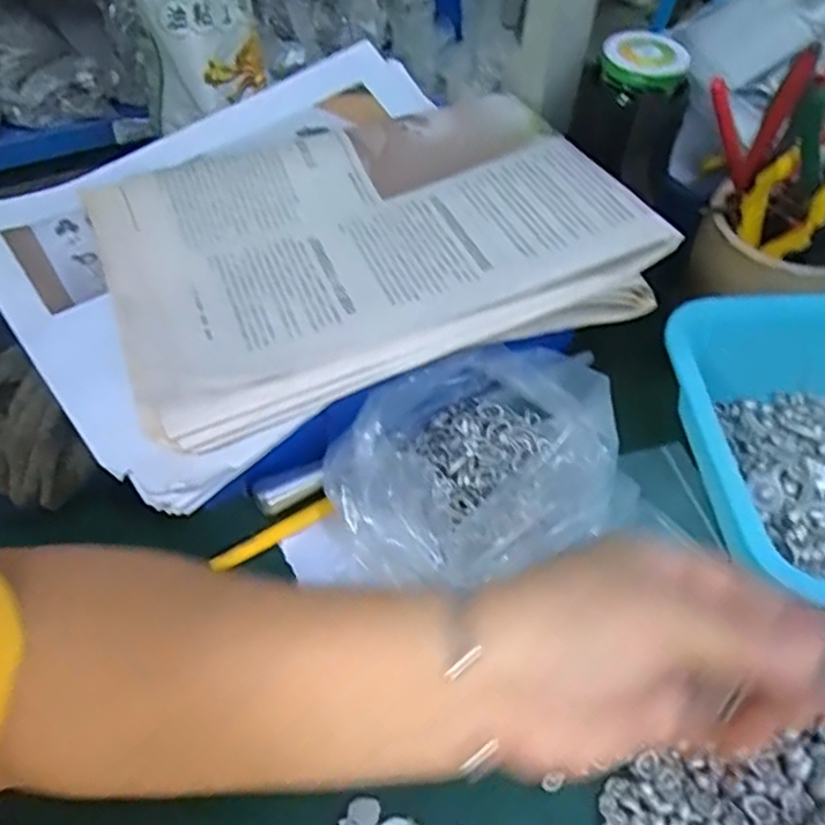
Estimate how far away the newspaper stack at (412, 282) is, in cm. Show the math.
Endpoints: (133, 395), (680, 233)
Physical size ~ 31.8 cm
Apparent size = sqrt((680 - 133)**2 + (395 - 233)**2) = 570 px
Focal length ~ 730 px
Distance from the camera = focal length * physical size / apparent size = 730 * 31.8 / 570 = 40.7 cm
